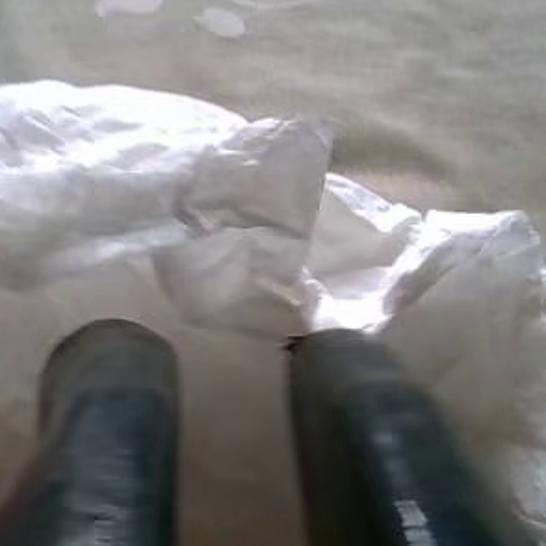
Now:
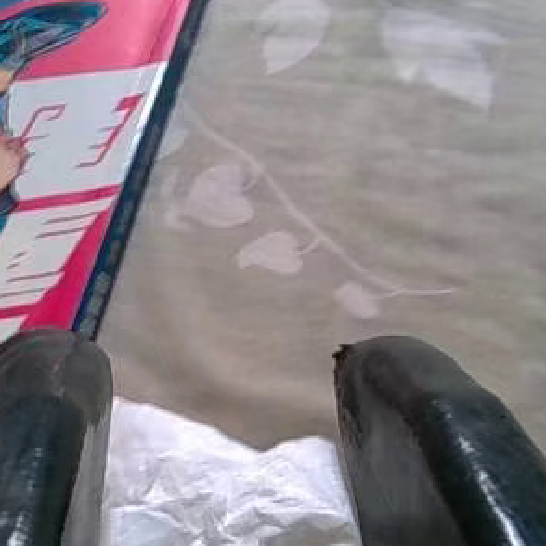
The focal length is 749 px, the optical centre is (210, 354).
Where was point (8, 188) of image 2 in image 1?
out of view
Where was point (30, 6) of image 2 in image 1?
out of view
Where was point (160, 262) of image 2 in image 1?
[16, 25]
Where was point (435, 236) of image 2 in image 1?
out of view
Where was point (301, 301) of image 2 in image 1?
[166, 36]
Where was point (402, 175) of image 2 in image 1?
out of view
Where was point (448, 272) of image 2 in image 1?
out of view
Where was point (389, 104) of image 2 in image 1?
out of view
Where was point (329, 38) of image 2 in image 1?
out of view
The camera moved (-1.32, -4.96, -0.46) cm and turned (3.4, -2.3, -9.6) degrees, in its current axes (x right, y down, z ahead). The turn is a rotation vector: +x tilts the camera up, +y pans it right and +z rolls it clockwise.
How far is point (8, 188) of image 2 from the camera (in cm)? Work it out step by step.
Match in image 1: out of view, so can't triangulate
Depth ≈ 18.7 cm
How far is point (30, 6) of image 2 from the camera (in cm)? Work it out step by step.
Match in image 1: out of view, so can't triangulate
Depth ≈ 21.7 cm
